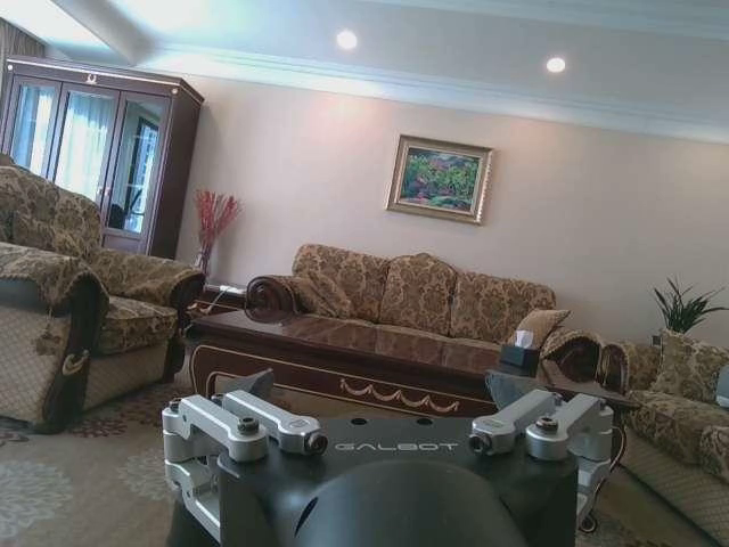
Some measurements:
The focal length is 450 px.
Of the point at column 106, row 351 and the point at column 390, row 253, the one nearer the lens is the point at column 106, row 351.
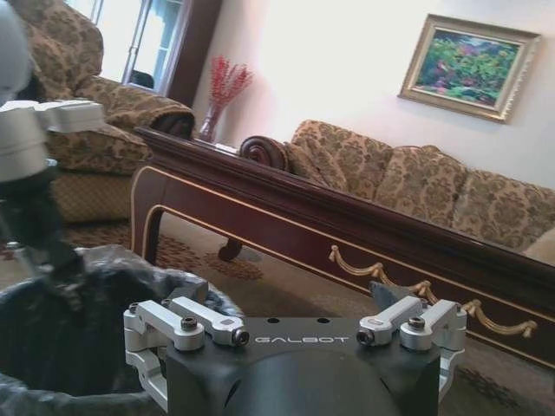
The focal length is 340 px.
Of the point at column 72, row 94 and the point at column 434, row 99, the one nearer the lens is the point at column 72, row 94.
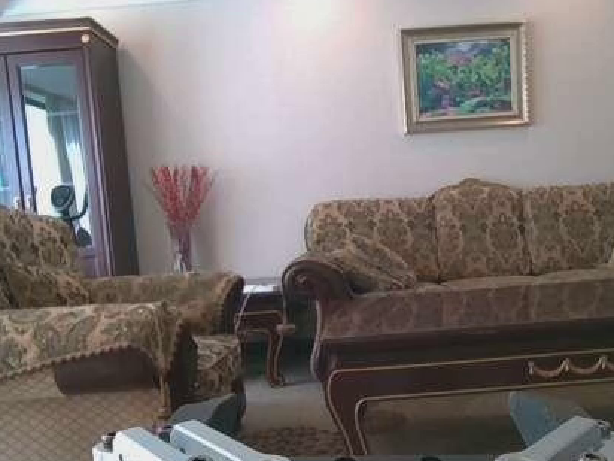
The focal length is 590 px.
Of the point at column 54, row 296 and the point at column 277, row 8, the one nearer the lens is the point at column 54, row 296.
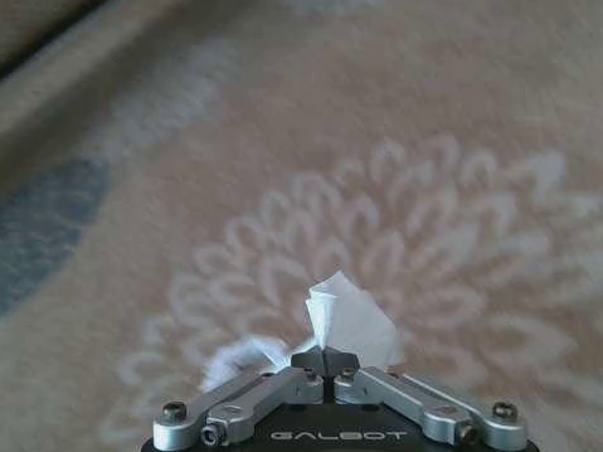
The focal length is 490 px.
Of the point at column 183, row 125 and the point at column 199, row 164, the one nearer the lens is the point at column 199, row 164.
